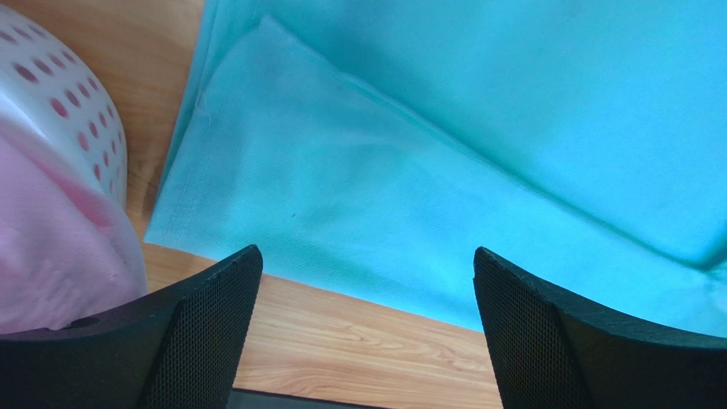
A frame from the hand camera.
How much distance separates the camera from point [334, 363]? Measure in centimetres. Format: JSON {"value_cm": 28.9}
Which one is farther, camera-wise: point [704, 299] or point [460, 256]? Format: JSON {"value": "point [704, 299]"}
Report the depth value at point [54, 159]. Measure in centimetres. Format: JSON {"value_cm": 9.0}
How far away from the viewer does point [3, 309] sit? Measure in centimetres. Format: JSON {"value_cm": 8.0}
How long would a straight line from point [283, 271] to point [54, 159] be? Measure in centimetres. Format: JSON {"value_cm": 15.3}
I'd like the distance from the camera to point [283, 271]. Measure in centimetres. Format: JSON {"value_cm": 23.2}
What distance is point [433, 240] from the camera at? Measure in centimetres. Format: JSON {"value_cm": 23.7}
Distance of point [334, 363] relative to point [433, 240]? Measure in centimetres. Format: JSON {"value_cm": 13.3}
